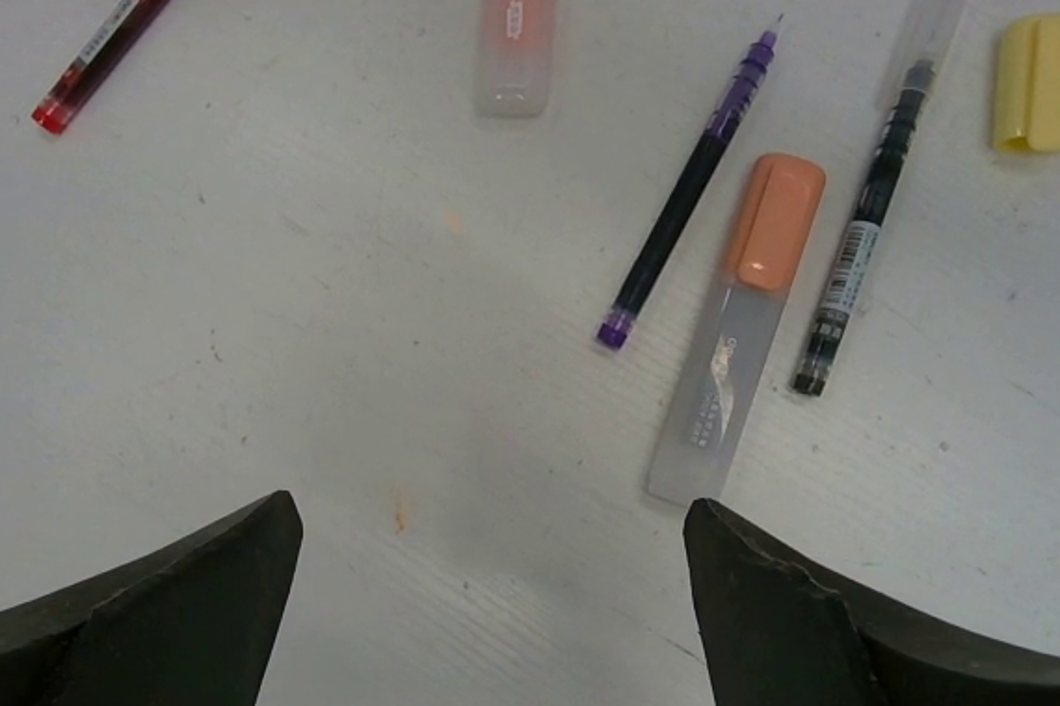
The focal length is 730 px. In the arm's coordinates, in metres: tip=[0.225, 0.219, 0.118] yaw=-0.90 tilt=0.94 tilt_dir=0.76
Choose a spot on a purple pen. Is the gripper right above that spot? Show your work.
Purple pen: pixel (716, 136)
Where the gripper would land: (538, 496)
Error right in the image: about 0.060 m
Error up in the image: about 0.119 m
Image right, in the arm's axes = (cos(yaw), sin(yaw)) = (cos(-0.90), sin(-0.90)) = (0.622, -0.783)
Image up, in the arm's axes = (-sin(yaw), cos(yaw)) = (0.783, 0.622)
Move = error right * image right + error up * image up = 0.060 * (0.622, -0.783) + 0.119 * (0.783, 0.622) = (0.130, 0.027) m
Target = tip + move = (0.225, 0.219) + (0.130, 0.027) = (0.355, 0.246) m
Length of the move = sqrt(0.130^2 + 0.027^2) = 0.133 m
Lined up (within 0.02 m)? 0.133 >= 0.02, so no
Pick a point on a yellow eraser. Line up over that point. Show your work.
Yellow eraser: pixel (1044, 47)
Where the gripper would land: (538, 496)
Error right in the image: about 0.156 m
Error up in the image: about 0.139 m
Image right, in the arm's axes = (cos(yaw), sin(yaw)) = (cos(-0.90), sin(-0.90)) = (0.622, -0.783)
Image up, in the arm's axes = (-sin(yaw), cos(yaw)) = (0.783, 0.622)
Move = error right * image right + error up * image up = 0.156 * (0.622, -0.783) + 0.139 * (0.783, 0.622) = (0.206, -0.036) m
Target = tip + move = (0.225, 0.219) + (0.206, -0.036) = (0.431, 0.183) m
Length of the move = sqrt(0.206^2 + (-0.036)^2) = 0.209 m
Lined up before moving (within 0.02 m)? 0.209 >= 0.02, so no
